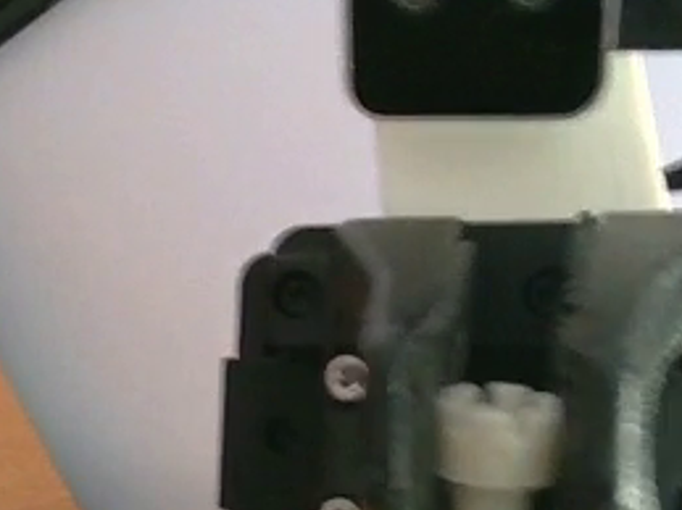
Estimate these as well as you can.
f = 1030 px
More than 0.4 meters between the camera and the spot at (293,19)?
Yes
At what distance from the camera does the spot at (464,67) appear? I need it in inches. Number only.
6.6
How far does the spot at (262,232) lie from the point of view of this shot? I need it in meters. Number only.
0.838
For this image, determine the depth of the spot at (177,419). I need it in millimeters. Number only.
822
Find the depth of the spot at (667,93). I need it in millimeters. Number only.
787
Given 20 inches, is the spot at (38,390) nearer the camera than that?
No
